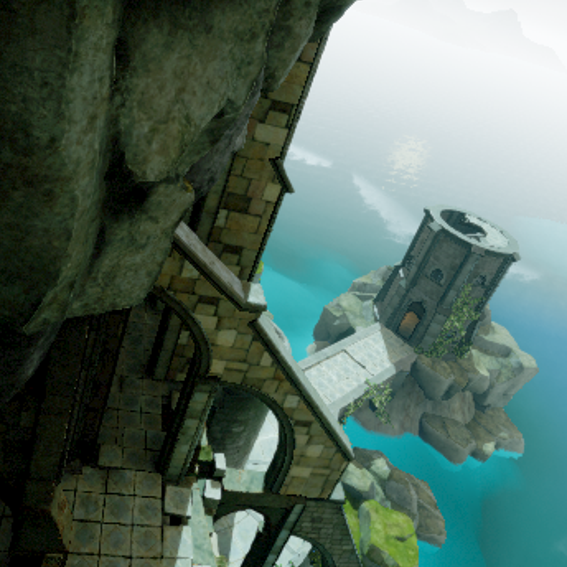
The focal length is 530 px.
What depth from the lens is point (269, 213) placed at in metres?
17.9

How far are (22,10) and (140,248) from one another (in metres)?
3.69

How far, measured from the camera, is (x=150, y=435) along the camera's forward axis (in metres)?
19.2

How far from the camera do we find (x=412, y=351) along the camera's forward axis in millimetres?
43937

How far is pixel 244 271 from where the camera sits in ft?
63.0

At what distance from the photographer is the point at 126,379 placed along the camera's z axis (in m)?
20.8

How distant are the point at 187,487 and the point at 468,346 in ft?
103

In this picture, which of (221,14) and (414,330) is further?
(414,330)

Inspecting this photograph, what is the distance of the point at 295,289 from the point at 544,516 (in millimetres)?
28345

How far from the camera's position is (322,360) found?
3935 centimetres

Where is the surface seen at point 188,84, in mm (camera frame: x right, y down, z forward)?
(-1048, -2191, 5453)

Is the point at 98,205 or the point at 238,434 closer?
the point at 98,205

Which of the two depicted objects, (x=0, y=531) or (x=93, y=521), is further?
(x=93, y=521)

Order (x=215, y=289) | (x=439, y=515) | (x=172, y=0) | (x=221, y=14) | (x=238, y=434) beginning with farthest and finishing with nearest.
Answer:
1. (x=439, y=515)
2. (x=238, y=434)
3. (x=215, y=289)
4. (x=221, y=14)
5. (x=172, y=0)

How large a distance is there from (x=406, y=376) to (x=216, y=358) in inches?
1240

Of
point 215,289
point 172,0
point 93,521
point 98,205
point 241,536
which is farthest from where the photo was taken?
point 241,536

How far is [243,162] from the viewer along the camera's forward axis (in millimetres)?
16587

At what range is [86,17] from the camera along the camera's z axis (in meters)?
3.95

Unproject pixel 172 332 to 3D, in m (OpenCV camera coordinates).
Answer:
(-4.29, 1.72, 20.16)

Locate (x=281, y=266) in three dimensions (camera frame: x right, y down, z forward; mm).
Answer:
(-611, -2539, 66427)

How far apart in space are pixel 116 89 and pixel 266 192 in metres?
12.7

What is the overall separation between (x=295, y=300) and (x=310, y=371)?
19746mm

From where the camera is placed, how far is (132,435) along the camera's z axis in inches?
748
